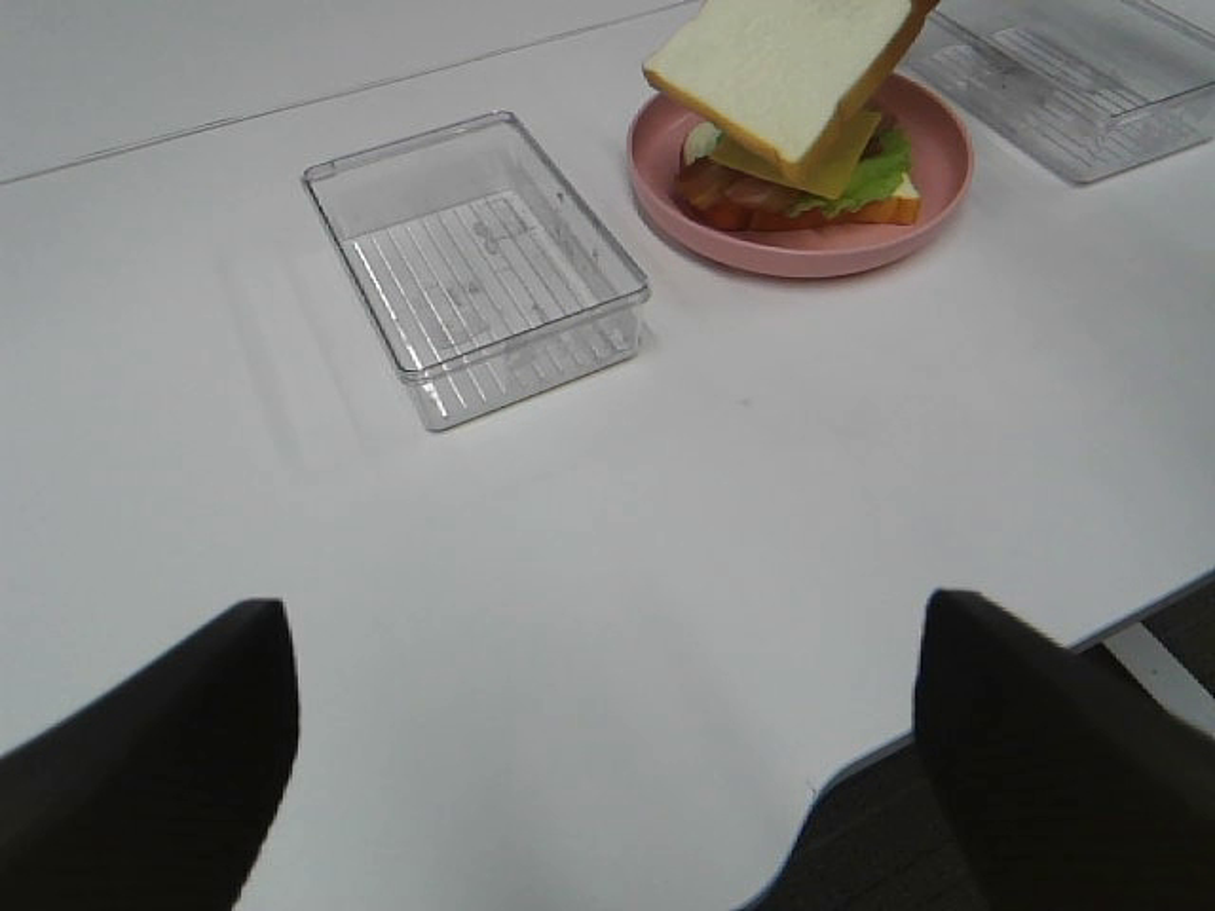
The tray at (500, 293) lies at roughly 54.0 centimetres from the camera.
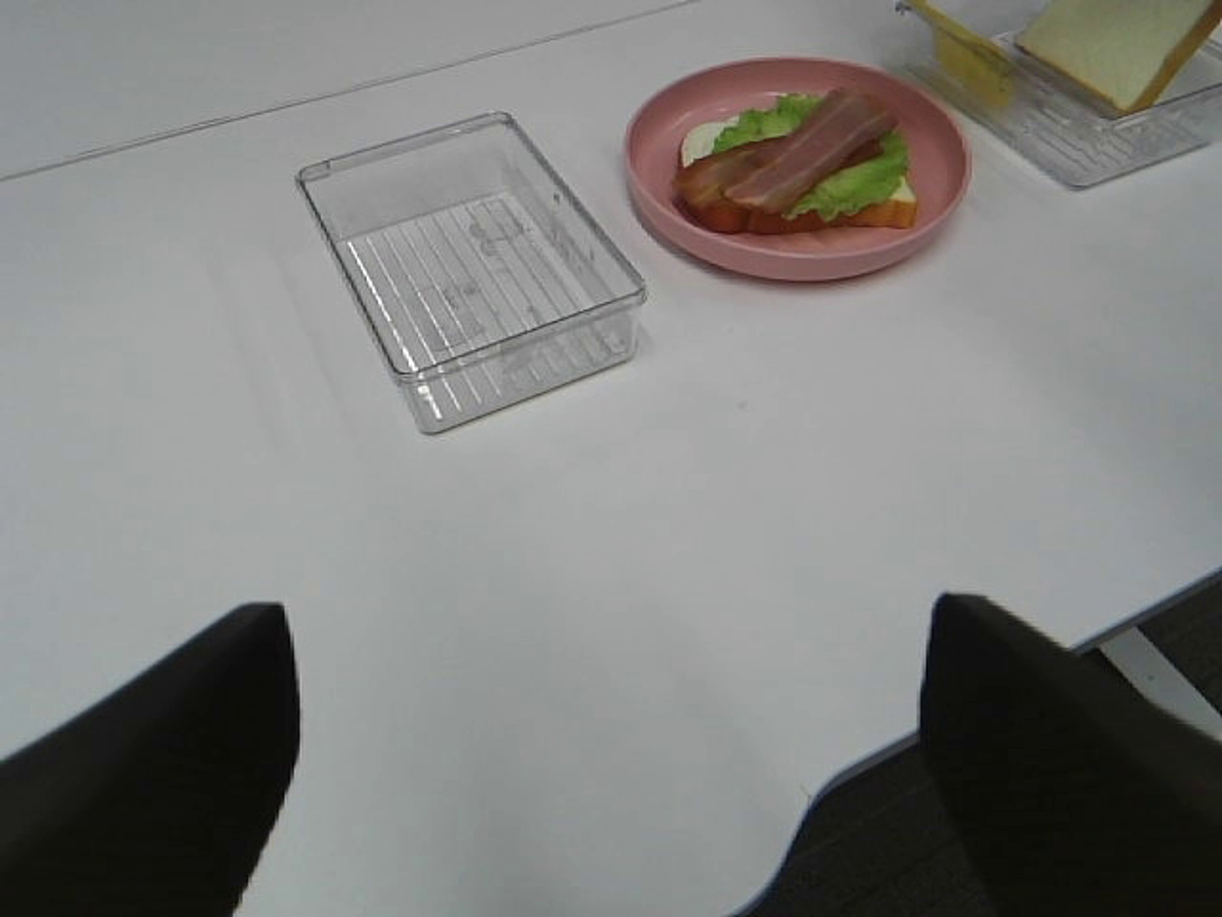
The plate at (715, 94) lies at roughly 63.5 centimetres from the camera.
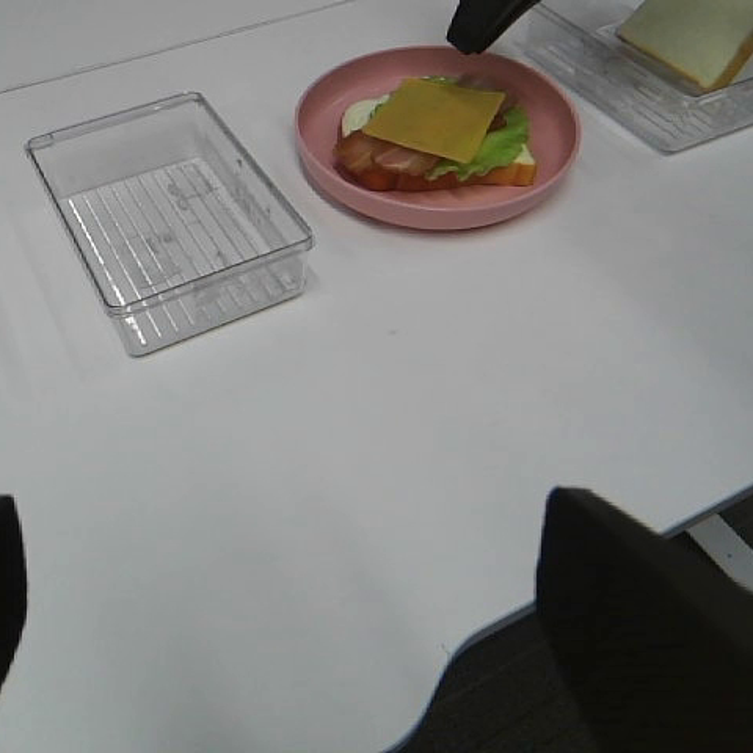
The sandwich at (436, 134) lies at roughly 54.6 centimetres from the camera.
